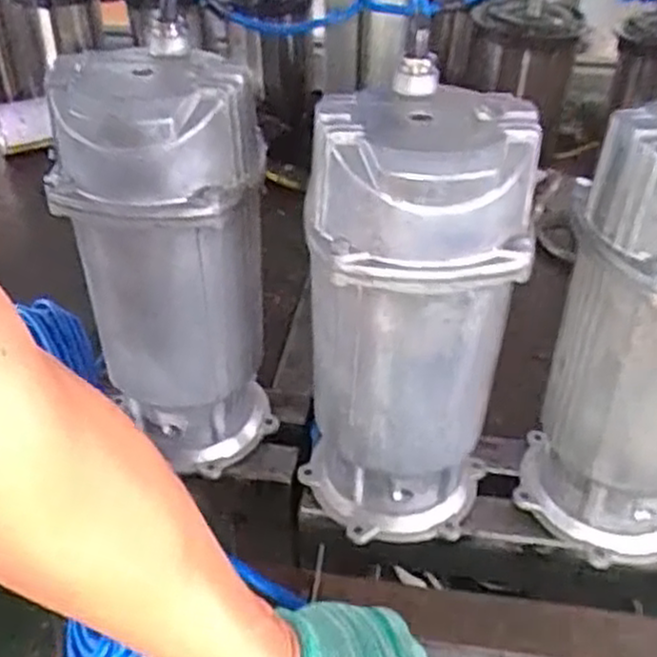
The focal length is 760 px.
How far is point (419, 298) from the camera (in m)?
0.44
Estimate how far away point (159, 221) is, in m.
0.48
